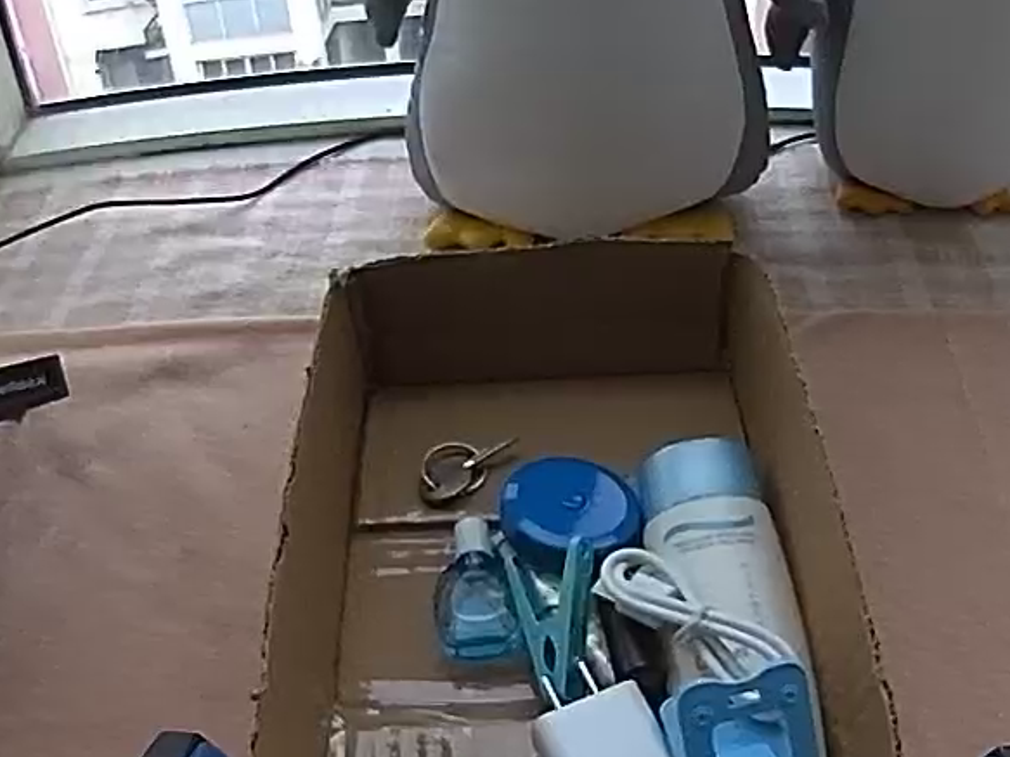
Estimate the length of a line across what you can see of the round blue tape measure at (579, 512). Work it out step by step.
Actual size ~ 5.0 cm
Endpoints: (499, 512), (640, 512)
Size in the image = 640 - 499 = 141 px
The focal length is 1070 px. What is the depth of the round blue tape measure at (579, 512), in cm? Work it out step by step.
Distance from the camera = focal length * actual size / size in the image = 1070 * 5.0 / 141 = 37.9 cm
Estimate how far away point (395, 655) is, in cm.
36.4
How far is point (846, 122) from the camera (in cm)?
52.6
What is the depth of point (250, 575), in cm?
39.3
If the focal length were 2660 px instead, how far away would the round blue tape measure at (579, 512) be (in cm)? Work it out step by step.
Distance from the camera = focal length * actual size / size in the image = 2660 * 5.0 / 141 = 94.3 cm
